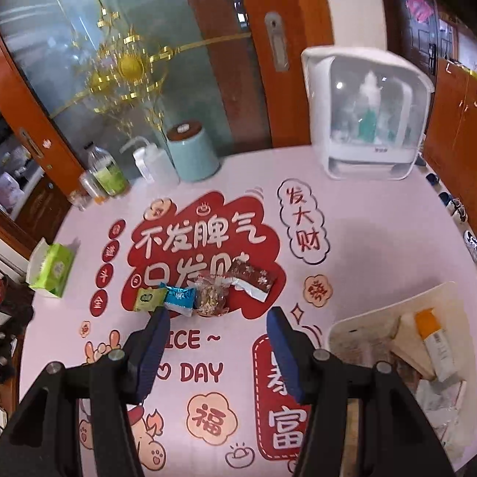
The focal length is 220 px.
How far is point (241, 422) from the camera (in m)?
0.259
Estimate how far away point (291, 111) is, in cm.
47.7
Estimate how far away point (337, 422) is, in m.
0.045
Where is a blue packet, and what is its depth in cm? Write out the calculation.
Pixel: (179, 300)
Opposite edges: (174, 310), (178, 287)
Span in the image = sqrt((178 - 174)^2 + (310 - 287)^2) = 23 px
True span ≈ 4.0 cm
Depth = focal length * true span / span in the image = 220 * 4.0 / 23 = 38.3 cm
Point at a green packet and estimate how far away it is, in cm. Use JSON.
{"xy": [148, 298], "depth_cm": 37.8}
